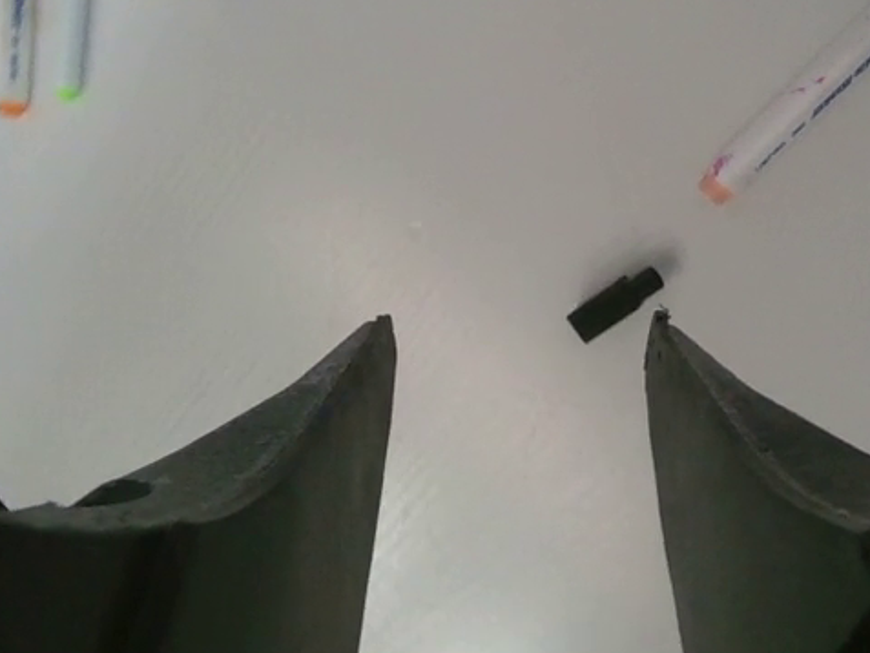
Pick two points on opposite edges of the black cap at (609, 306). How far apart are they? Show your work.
Actual size: about 3.4 cm
Opposite edges: (574, 330), (658, 274)
Apparent size = sqrt((658 - 574)^2 + (330 - 274)^2) = 101 px
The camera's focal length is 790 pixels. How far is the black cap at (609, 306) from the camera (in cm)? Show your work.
Distance = focal length * actual size / apparent size = 790 * 3.4 / 101 = 26.6 cm
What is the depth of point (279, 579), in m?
0.078
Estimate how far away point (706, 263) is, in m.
0.263
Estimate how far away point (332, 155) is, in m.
0.304
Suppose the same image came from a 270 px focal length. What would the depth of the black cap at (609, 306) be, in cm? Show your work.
Distance = focal length * actual size / apparent size = 270 * 3.4 / 101 = 9.1 cm
